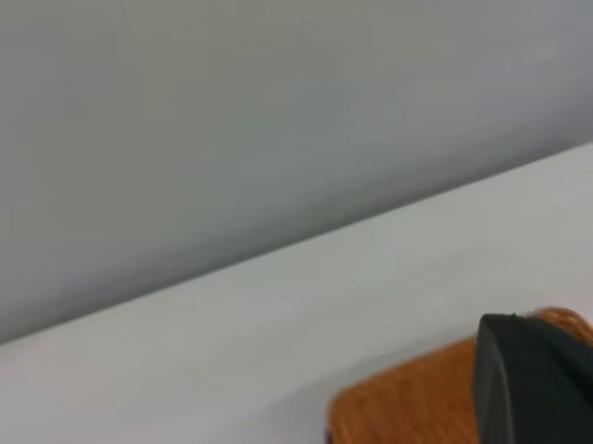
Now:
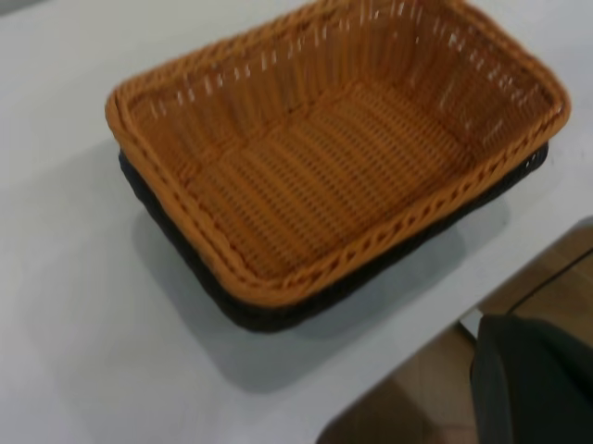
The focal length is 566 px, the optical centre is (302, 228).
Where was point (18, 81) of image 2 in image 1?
[251, 326]
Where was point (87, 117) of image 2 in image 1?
[298, 365]
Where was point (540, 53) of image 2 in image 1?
out of view
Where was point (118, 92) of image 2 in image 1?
[338, 398]
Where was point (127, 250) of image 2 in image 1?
out of view
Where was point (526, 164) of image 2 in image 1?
out of view
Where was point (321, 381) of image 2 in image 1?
out of view
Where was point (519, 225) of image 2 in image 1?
out of view
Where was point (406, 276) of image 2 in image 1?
out of view
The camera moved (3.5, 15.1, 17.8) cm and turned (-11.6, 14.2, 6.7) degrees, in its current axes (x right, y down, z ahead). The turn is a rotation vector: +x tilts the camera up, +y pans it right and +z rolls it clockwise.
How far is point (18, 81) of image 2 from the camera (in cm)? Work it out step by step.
In image 1: (251, 326)
Lens distortion: small
Corrected for the turn = (251, 326) rotated by (11.6, -14.2, -6.7) degrees = (111, 226)
Parallax in y = 226 - 81 = 145 px
Pixels from centre = 226 - 228 = -2 px
Depth = (focal length * move down - pixels from centre * move ahead) / parallax = (566 * 15.1 - (-2) * 17.8) / 145 = (8546.6 - (-35.6)) / 145 = 8582.2 / 145 = 59.2 cm
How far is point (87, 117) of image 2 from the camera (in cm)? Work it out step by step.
In image 1: (298, 365)
Lens distortion: small
Corrected for the turn = (298, 365) rotated by (11.6, -14.2, -6.7) degrees = (166, 258)
Parallax in y = 258 - 117 = 141 px
Pixels from centre = 258 - 228 = 30 px
Depth = (focal length * move down - pixels from centre * move ahead) / parallax = (566 * 15.1 - 30 * 17.8) / 141 = (8546.6 - 534) / 141 = 8012.6 / 141 = 56.8 cm
